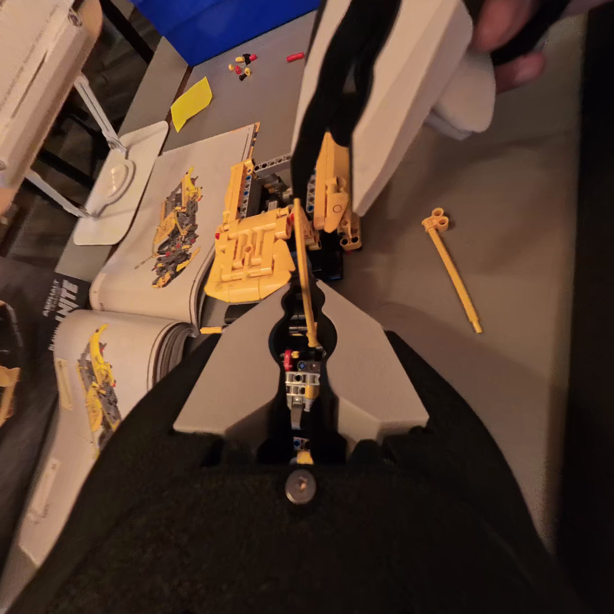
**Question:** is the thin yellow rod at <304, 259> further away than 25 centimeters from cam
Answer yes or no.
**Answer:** No

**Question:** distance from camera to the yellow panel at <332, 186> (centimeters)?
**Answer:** About 18.2 centimeters

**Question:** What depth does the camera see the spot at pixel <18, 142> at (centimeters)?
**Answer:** About 26.6 centimeters

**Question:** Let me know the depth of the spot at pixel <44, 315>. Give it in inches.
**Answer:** About 13.0 inches

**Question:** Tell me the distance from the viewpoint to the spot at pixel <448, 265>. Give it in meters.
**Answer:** About 0.174 meters

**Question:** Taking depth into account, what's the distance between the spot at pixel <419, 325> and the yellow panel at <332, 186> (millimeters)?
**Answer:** About 114 millimeters

